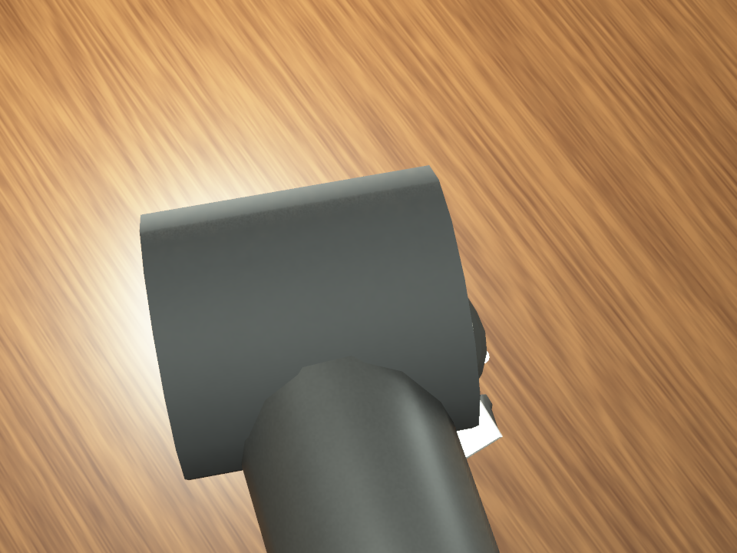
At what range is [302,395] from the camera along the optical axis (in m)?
0.337

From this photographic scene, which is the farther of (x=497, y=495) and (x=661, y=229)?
(x=661, y=229)

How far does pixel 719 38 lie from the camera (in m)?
1.005

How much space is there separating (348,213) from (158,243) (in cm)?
4.1

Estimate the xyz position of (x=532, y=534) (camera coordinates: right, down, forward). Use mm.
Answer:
(91, 143, 892)

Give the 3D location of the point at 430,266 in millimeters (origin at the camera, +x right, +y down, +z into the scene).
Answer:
(13, -2, 341)

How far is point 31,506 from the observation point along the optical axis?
0.897m

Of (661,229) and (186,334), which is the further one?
(661,229)

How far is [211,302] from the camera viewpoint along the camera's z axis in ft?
1.109

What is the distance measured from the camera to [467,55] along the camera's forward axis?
1001mm

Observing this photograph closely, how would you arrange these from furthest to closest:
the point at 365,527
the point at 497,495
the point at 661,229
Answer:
1. the point at 661,229
2. the point at 497,495
3. the point at 365,527

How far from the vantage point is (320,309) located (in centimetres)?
33.8

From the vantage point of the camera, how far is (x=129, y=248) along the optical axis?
95.4 cm

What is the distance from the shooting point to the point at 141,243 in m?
0.347

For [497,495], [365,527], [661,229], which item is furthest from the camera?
[661,229]

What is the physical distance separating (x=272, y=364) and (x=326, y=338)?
1.3 cm

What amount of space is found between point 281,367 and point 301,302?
0.014 metres

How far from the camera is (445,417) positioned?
0.346 m

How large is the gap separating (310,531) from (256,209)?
0.238 feet

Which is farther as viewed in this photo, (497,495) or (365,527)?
(497,495)

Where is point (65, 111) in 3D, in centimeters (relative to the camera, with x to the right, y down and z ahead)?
(-18.5, -10.1, 98.7)

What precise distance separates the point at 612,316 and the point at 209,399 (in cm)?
62.5

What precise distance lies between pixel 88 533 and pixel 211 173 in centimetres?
22.8
